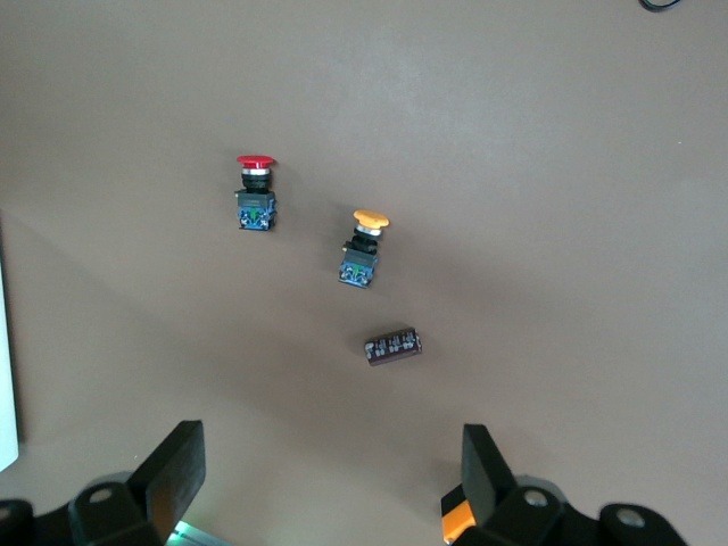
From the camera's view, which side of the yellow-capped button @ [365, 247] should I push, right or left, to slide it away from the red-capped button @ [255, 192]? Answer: left
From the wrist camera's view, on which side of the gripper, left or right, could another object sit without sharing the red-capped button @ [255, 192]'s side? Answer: right
